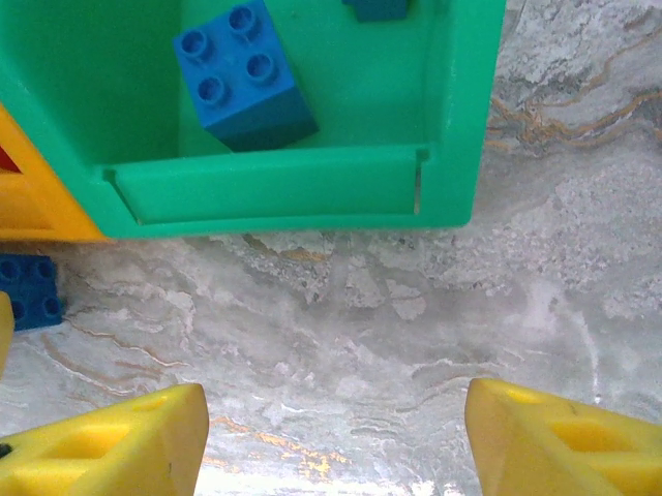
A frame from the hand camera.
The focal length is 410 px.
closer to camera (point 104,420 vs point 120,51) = Point 104,420.
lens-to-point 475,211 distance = 14.6 cm.
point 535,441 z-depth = 6.4 cm.
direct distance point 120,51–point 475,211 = 13.2 cm.
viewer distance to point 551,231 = 14.1 cm.
